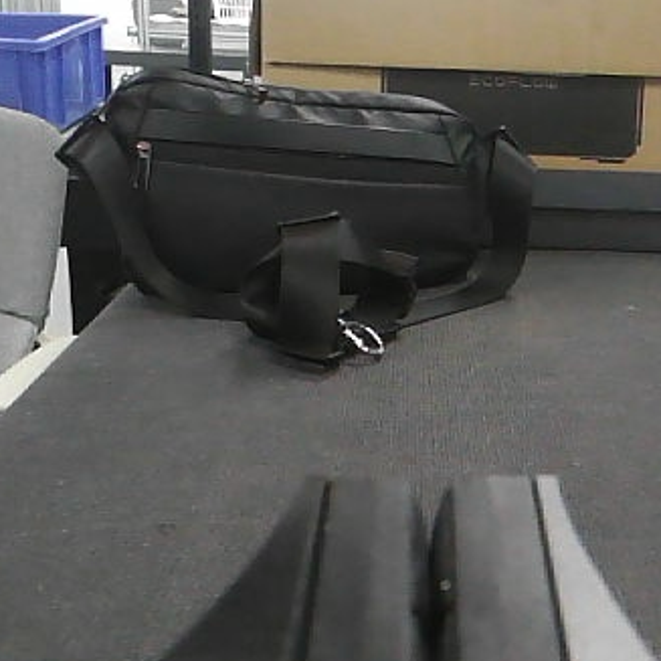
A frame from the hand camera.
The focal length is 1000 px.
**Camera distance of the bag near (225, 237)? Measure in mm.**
746 mm

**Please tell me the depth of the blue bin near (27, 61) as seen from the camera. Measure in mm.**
1395 mm

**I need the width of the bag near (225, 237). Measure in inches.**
13 in

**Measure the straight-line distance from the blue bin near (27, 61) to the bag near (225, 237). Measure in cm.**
80 cm

